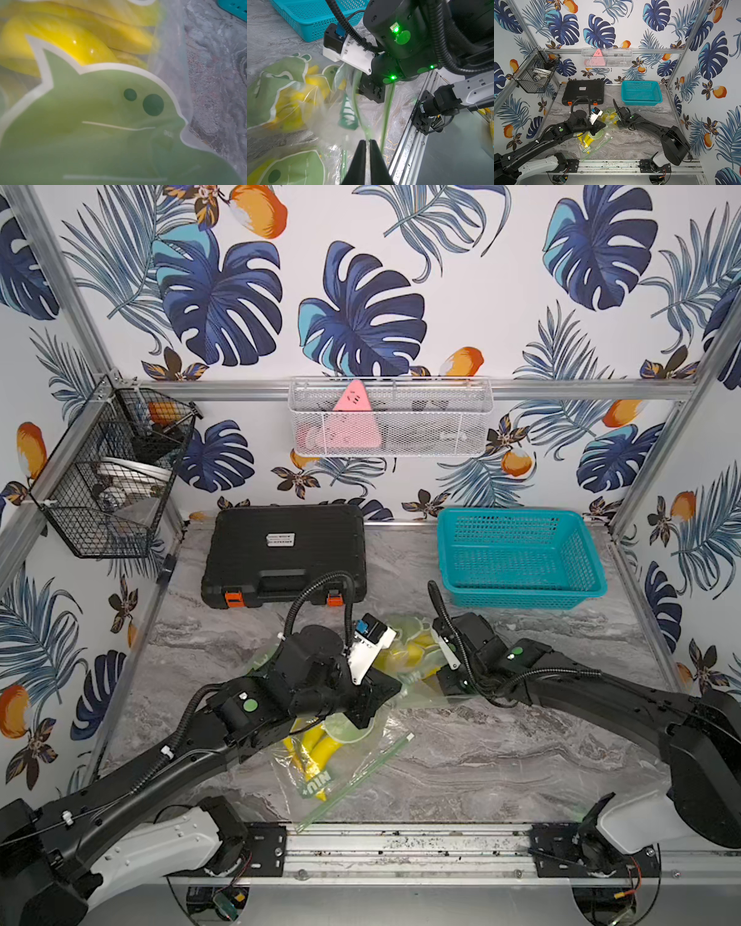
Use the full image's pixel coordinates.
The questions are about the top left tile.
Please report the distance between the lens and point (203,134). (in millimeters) Approximately 161 mm
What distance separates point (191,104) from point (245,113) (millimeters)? Approximately 90 mm
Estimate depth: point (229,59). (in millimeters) Approximately 161 mm
